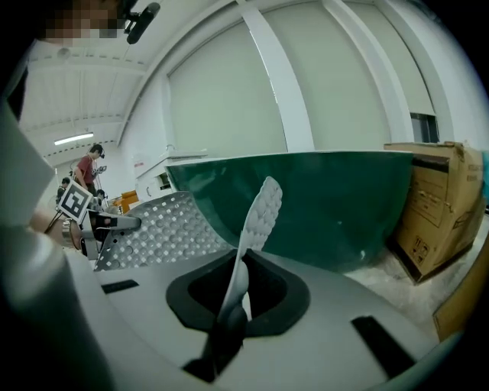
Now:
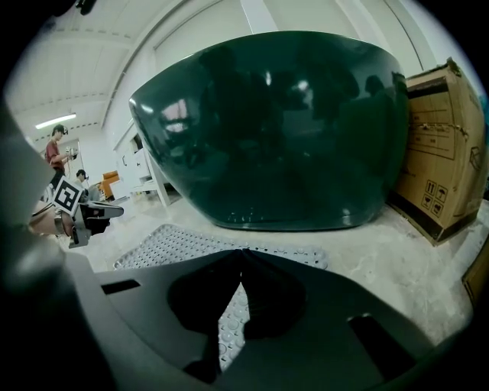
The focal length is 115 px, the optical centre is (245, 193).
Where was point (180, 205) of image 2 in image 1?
hidden
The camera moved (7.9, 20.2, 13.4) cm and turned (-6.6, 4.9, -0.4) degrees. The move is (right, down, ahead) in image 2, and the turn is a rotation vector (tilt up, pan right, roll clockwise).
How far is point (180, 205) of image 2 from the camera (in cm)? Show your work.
In image 1: hidden, so can't triangulate
Depth ≈ 79.0 cm
